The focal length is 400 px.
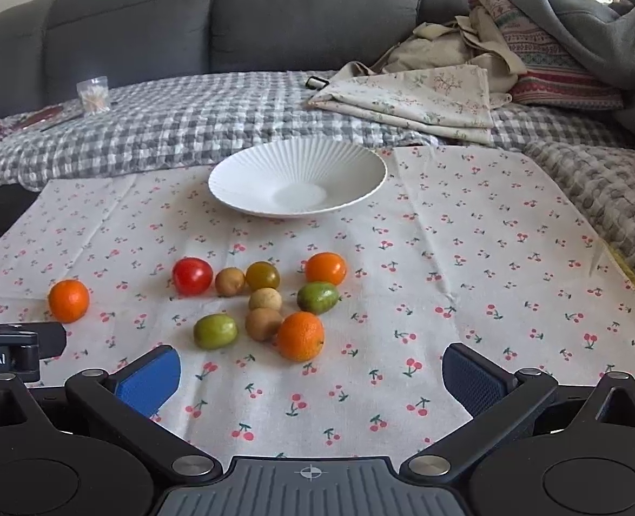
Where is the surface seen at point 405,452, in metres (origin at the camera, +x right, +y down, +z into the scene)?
(0.055, 0.121, 0.226)

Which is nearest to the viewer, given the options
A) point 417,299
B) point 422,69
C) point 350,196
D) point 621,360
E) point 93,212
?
point 621,360

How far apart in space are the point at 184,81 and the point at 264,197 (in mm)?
626

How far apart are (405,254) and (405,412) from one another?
0.599 feet

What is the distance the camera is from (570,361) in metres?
0.263

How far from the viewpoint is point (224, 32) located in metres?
0.969

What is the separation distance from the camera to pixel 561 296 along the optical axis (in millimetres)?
320

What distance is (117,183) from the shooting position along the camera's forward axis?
0.575 meters

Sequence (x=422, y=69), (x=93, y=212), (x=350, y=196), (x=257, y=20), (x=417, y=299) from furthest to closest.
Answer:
(x=257, y=20) → (x=422, y=69) → (x=93, y=212) → (x=350, y=196) → (x=417, y=299)

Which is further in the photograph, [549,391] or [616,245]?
[616,245]

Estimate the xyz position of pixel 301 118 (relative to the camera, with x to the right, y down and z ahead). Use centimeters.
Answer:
(-2.6, -22.1, 61.6)

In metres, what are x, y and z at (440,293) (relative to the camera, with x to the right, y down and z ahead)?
(0.108, 0.031, 0.343)

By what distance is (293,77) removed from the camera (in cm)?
91.7

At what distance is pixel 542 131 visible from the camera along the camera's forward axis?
1.945 ft

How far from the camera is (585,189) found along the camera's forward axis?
42.2 centimetres

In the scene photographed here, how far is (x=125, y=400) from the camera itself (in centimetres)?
8.9

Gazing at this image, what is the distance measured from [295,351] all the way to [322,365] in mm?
24

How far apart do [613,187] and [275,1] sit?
0.935m

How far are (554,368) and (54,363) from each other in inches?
16.16

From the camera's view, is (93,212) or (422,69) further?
(422,69)

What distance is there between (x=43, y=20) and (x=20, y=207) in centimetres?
85.3

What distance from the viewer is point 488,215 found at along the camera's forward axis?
17.46 inches

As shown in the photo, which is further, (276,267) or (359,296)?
(276,267)
